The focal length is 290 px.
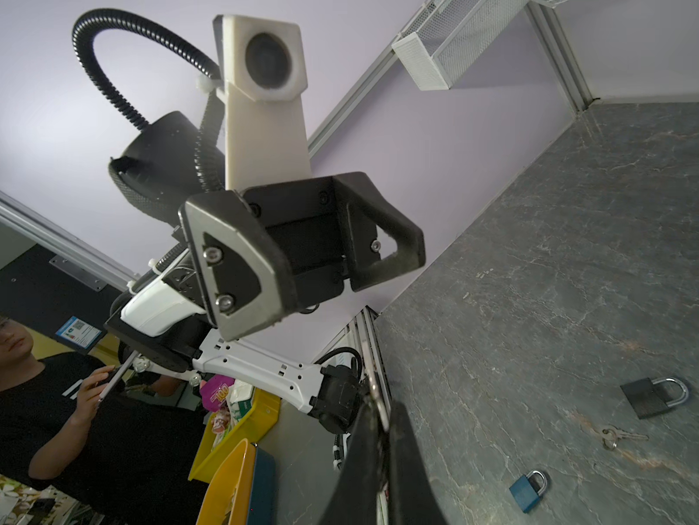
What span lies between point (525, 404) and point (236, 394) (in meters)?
0.713

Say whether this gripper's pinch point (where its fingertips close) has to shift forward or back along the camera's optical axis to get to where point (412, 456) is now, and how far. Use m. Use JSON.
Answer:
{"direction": "back", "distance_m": 0.025}

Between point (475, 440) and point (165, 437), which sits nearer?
point (475, 440)

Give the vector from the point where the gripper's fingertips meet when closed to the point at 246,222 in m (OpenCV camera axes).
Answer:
(-0.049, -0.062, 0.023)

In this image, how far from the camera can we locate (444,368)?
514 millimetres

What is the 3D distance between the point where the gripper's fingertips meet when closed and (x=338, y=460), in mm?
576

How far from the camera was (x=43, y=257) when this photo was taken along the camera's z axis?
2.448 ft

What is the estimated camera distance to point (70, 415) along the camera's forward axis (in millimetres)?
1033

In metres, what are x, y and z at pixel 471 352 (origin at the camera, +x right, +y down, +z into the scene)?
(0.211, 0.144, 0.489)

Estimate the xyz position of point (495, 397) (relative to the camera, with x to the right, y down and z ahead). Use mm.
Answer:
(214, 183, 413)

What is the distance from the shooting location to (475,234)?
65.4cm

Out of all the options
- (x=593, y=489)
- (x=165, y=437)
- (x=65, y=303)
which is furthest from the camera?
(x=165, y=437)

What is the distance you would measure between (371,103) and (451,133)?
0.194 meters

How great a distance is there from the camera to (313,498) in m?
0.585

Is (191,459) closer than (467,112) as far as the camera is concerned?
No

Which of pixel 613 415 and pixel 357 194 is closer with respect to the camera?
pixel 357 194

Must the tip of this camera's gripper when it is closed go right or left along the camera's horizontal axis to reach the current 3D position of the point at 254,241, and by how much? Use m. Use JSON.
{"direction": "left", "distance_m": 0.042}

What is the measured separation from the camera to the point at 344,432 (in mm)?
480

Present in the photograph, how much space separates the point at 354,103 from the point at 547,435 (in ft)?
2.014

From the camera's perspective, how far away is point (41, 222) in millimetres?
666

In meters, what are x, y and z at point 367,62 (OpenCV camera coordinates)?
(0.039, -0.385, 0.591)

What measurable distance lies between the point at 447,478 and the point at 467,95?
2.244 feet

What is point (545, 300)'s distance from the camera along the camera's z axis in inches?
17.03

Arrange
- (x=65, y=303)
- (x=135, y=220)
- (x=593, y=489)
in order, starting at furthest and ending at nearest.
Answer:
(x=65, y=303) → (x=135, y=220) → (x=593, y=489)

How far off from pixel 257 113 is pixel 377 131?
0.544m

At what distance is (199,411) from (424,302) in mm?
1291

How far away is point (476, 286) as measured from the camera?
0.561 m
